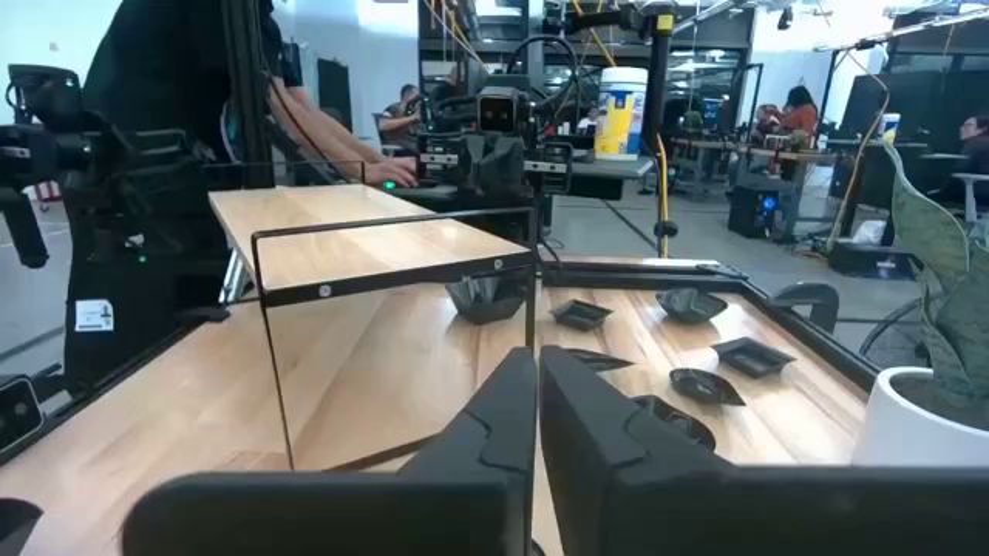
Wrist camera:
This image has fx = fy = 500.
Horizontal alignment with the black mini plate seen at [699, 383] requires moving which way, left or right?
right
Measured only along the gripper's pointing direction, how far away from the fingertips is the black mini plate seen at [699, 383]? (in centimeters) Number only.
31.1
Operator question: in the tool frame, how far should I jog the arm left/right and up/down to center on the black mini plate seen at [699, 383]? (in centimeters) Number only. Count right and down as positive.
[18.5, 19.9]
